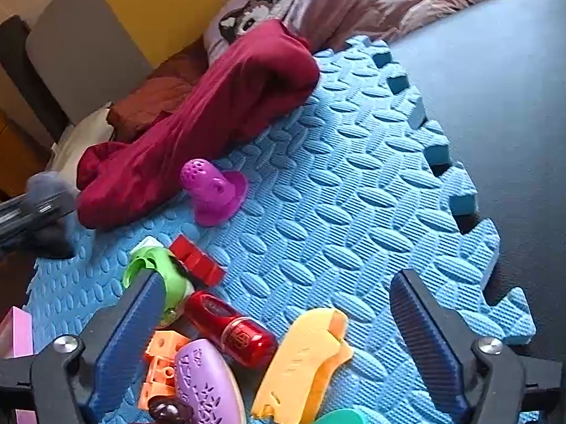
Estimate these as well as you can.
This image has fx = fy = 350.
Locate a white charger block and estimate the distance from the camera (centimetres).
No white charger block in this image.
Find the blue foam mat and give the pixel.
[342, 177]
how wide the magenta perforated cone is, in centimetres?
5.1 centimetres.
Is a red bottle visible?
Yes.
